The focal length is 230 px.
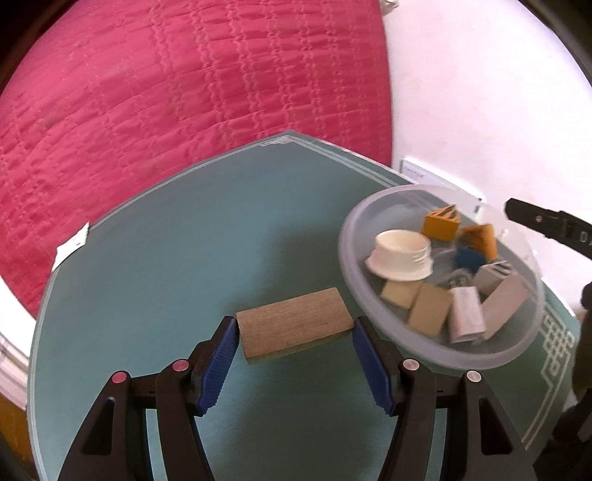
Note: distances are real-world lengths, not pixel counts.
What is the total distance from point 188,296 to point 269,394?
0.14m

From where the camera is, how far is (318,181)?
348 millimetres

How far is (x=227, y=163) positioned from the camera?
47.4 cm

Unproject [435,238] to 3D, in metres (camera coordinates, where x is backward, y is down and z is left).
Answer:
(-0.228, -0.024, -0.159)

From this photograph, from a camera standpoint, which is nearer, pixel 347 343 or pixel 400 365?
pixel 400 365

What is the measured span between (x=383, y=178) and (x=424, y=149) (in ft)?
2.11

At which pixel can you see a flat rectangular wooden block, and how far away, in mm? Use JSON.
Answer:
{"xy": [295, 329], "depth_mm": 114}

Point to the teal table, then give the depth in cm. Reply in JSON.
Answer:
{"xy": [177, 236], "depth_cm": 30.4}

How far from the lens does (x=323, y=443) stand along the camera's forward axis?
0.386 ft

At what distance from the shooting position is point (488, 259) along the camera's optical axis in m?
0.19

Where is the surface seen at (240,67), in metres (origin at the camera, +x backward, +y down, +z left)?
(-0.436, -0.517, 0.153)

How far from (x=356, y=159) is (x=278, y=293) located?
0.32 m

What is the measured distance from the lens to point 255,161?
0.45 metres

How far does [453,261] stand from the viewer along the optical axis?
0.20m

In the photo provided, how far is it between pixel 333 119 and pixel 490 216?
0.63 metres

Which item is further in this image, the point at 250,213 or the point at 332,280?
the point at 250,213

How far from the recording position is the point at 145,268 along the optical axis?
267mm

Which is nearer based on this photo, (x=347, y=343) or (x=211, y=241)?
(x=347, y=343)

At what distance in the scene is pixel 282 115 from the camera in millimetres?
582
